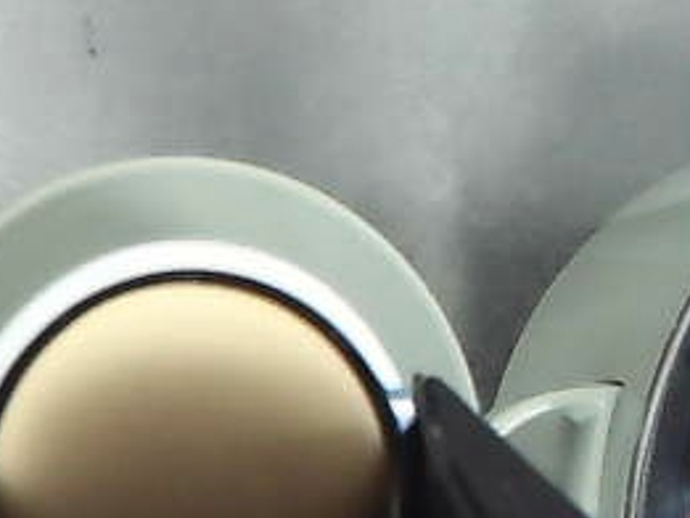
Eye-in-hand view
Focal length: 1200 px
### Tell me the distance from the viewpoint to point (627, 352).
roughly 11.8 inches

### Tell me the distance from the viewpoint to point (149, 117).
roughly 15.9 inches

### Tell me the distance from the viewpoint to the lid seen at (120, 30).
roughly 16.0 inches

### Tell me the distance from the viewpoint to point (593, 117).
roughly 16.7 inches

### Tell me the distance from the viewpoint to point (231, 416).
roughly 4.4 inches

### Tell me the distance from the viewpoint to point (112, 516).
roughly 4.3 inches

